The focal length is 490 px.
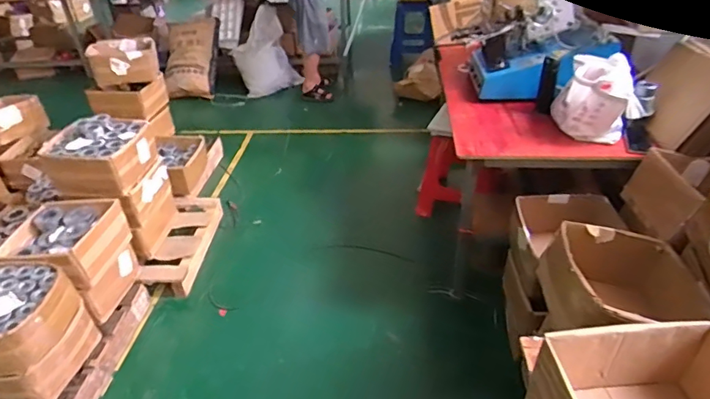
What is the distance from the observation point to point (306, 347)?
1.837 meters

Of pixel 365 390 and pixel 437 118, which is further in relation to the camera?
pixel 437 118

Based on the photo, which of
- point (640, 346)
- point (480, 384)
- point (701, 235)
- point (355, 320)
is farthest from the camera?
point (355, 320)

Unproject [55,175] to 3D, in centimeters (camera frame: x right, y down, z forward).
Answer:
(-110.7, -8.7, 179.4)

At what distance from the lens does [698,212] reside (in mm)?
1205

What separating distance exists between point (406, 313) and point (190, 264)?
93.4 centimetres

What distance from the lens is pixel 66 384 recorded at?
5.119 ft

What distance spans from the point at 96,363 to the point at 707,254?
182.9 cm

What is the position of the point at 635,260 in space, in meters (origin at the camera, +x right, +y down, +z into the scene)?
(0.726, 0.158, 1.259)

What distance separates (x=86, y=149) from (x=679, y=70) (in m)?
2.102

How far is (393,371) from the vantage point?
1.720 m

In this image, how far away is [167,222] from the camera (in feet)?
7.243

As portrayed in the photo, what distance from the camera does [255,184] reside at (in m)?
2.642

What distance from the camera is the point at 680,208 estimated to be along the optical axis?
1.276 meters

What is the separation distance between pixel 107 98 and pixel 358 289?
1639 mm

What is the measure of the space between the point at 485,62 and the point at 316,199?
3.604 feet

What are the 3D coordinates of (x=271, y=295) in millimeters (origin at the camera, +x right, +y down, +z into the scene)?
(-354, 405, 2056)

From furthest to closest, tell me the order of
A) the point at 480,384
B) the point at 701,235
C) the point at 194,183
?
the point at 194,183 → the point at 480,384 → the point at 701,235

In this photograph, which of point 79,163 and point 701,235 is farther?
point 79,163

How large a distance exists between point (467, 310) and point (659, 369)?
982 millimetres

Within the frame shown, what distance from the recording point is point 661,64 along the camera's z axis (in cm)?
163.1

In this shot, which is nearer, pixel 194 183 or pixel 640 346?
pixel 640 346

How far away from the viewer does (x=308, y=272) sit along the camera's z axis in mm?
2136
